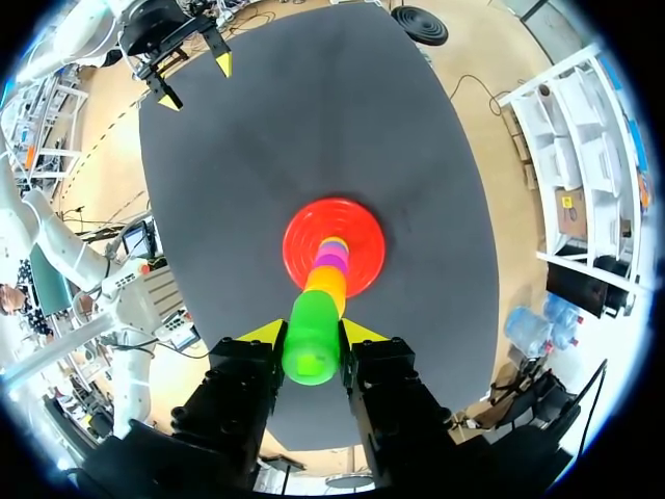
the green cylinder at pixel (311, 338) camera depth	0.104 metres.
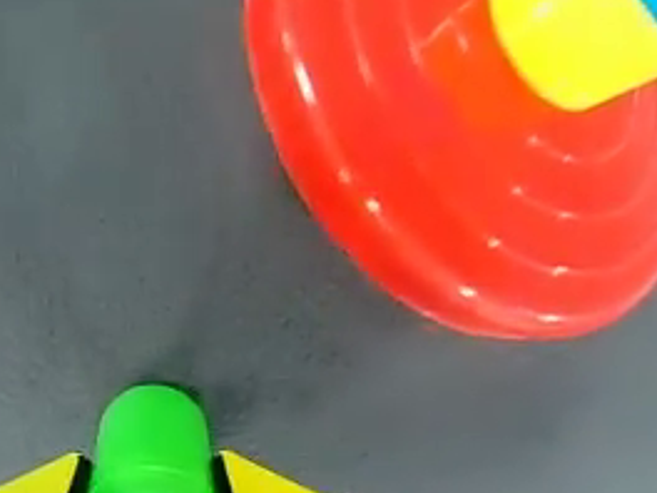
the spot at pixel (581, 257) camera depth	0.132 metres.
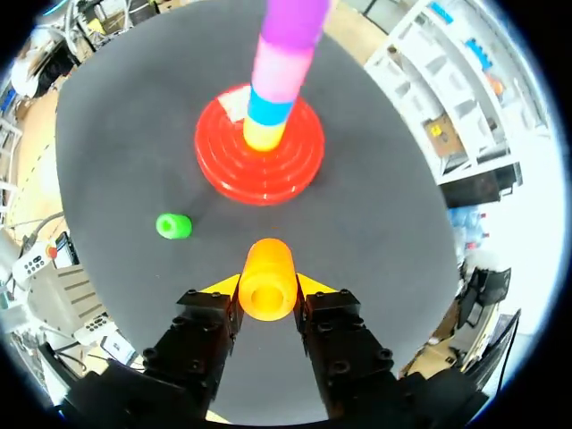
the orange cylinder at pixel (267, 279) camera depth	0.087 metres.
